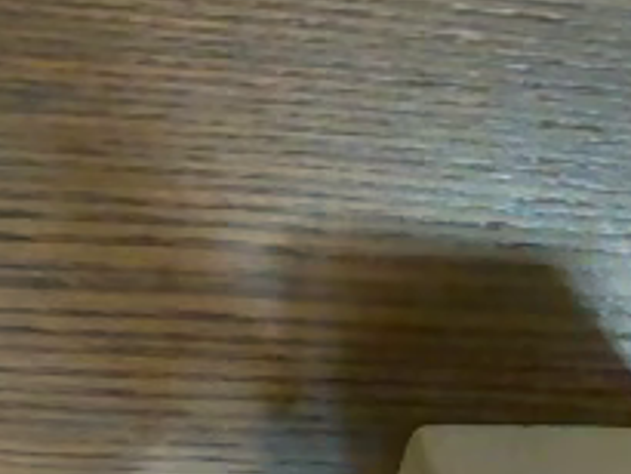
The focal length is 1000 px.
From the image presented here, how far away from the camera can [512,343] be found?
3.95 inches

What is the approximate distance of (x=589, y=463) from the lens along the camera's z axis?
0.339ft

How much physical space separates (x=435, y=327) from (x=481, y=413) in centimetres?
1.3

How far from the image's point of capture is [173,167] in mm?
84

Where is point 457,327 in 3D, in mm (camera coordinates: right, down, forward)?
(13, 9, 98)

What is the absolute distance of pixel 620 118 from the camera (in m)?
0.090

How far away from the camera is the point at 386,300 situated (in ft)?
0.311

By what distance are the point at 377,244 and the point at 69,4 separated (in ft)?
0.114

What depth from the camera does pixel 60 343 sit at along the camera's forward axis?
0.091 metres

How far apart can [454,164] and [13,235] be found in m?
0.039

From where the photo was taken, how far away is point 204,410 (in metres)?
0.098

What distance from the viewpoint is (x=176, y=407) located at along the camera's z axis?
0.097 meters

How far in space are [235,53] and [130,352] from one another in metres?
0.030

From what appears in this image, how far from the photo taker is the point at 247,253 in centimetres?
9.0

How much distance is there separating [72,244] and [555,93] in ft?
0.143

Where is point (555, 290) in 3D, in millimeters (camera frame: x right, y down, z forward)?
(23, 5, 98)

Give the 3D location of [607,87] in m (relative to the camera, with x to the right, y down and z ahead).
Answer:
(0.025, -0.013, 0.088)
